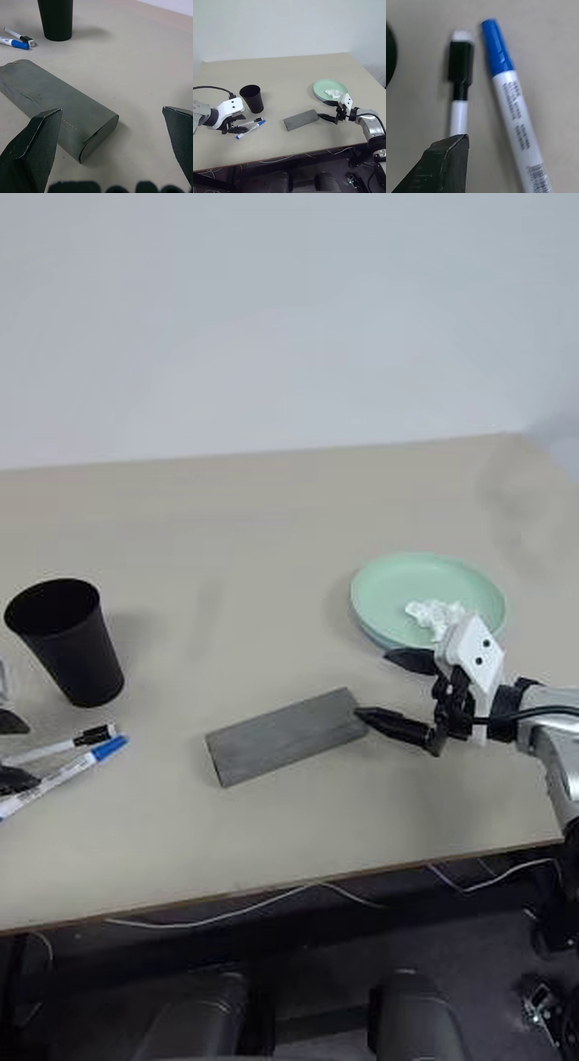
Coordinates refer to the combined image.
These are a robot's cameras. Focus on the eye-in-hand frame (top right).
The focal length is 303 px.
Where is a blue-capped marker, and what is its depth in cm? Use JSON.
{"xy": [519, 128], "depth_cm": 16.5}
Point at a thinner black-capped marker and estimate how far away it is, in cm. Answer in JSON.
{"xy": [460, 81], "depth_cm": 16.9}
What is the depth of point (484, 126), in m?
0.17
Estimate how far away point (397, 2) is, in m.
0.18
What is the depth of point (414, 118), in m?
0.18
